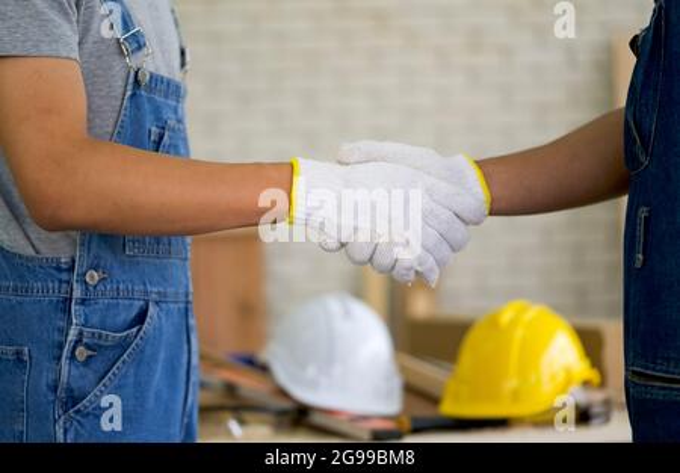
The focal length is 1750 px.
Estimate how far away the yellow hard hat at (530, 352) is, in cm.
271.2
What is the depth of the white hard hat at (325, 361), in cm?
290.8
